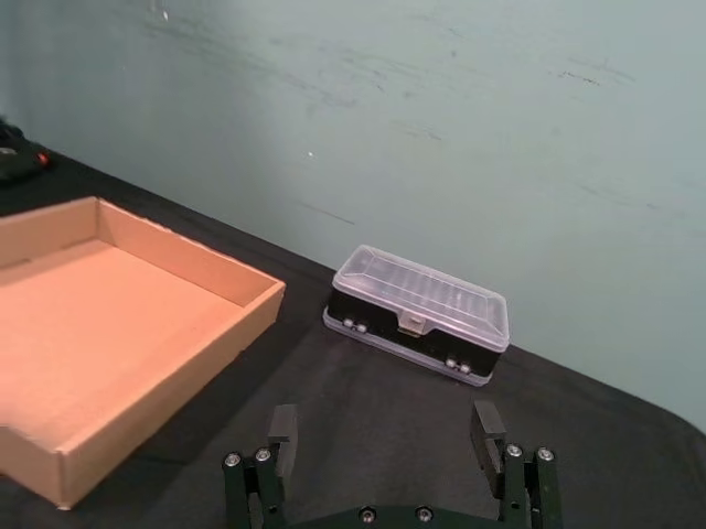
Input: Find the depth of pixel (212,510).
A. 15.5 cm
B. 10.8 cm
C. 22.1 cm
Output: C
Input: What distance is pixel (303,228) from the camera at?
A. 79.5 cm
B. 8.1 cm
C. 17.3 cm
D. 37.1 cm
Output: A
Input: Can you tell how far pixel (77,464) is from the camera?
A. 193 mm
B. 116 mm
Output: A
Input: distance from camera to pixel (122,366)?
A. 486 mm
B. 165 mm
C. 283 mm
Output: C
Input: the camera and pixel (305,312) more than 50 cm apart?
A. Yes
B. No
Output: B
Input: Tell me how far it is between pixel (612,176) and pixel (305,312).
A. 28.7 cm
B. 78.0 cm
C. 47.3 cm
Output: C
